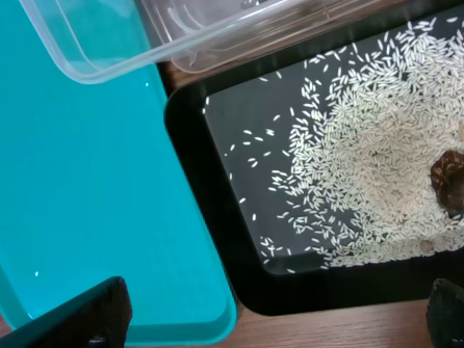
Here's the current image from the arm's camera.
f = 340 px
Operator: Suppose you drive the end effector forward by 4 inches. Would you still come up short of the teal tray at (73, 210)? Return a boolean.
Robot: True
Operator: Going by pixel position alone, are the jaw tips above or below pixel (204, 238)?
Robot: Below
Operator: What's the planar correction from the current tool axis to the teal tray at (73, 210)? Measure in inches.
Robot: 8.0 inches left, 4.0 inches down
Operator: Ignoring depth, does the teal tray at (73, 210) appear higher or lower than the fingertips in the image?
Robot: Higher
